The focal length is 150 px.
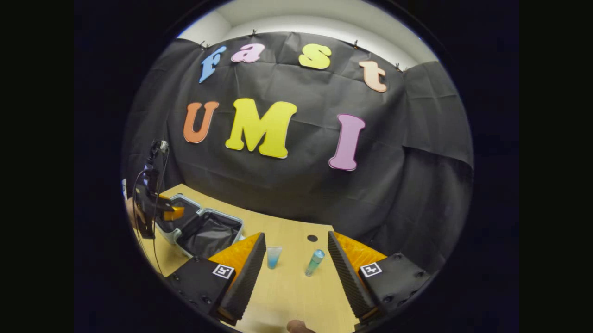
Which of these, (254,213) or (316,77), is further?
(254,213)

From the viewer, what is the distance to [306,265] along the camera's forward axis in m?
0.53

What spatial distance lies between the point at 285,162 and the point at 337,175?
0.29 meters

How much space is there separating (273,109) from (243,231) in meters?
0.72

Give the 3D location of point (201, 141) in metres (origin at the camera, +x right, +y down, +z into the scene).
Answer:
(-0.583, -0.278, 0.806)

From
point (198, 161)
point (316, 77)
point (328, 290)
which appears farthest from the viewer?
point (198, 161)

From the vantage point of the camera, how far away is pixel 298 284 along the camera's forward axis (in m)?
0.42

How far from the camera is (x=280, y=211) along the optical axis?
87.9 cm

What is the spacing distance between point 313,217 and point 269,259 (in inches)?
18.96

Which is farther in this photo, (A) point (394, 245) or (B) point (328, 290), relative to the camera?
(A) point (394, 245)

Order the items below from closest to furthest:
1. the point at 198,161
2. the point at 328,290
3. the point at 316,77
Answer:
the point at 328,290 → the point at 316,77 → the point at 198,161

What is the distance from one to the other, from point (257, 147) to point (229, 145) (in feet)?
0.55

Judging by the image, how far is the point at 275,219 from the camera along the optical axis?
0.86 metres

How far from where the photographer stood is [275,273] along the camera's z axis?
0.46 metres

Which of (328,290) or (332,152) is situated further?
(332,152)

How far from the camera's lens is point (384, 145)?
762 millimetres

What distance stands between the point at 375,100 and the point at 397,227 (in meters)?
0.92

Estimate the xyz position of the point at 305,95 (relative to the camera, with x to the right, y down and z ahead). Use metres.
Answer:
(0.060, -0.507, 0.680)

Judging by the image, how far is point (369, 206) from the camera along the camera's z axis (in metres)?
0.86

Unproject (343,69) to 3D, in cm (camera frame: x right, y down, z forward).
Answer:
(29.0, -73.1, 62.2)

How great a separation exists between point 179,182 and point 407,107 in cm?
180.8

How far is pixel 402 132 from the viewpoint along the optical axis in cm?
76.1

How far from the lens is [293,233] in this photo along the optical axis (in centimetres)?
76.0
